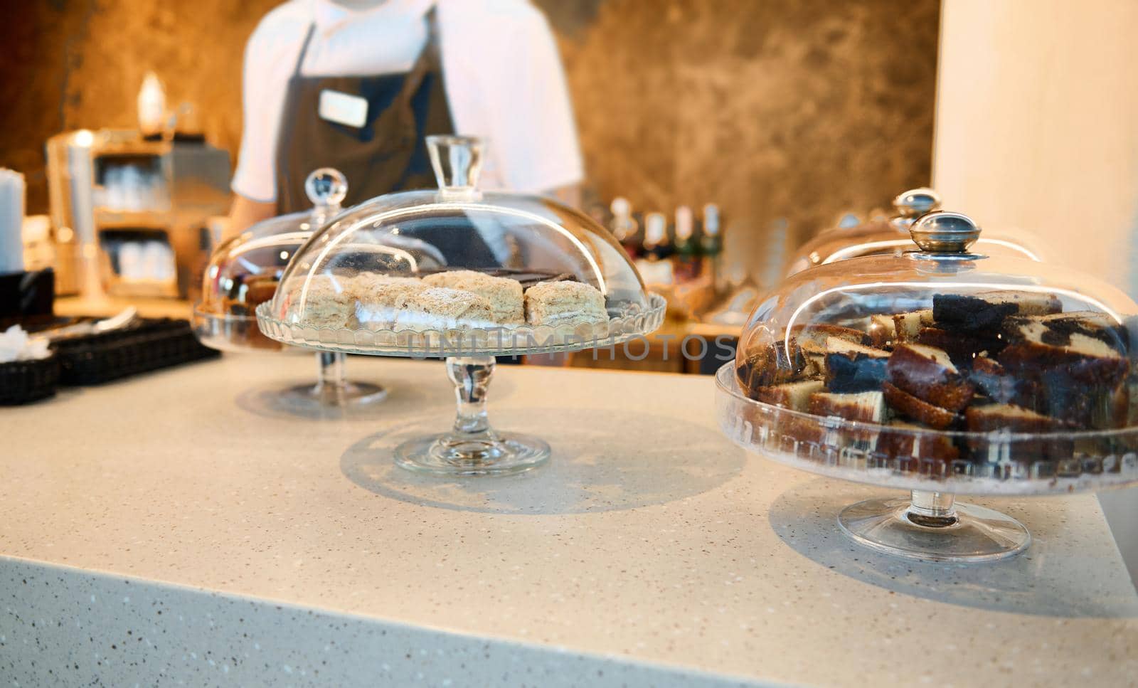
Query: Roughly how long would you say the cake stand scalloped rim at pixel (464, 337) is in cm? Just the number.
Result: 32.3
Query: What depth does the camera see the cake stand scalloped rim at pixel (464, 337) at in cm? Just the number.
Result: 107.4
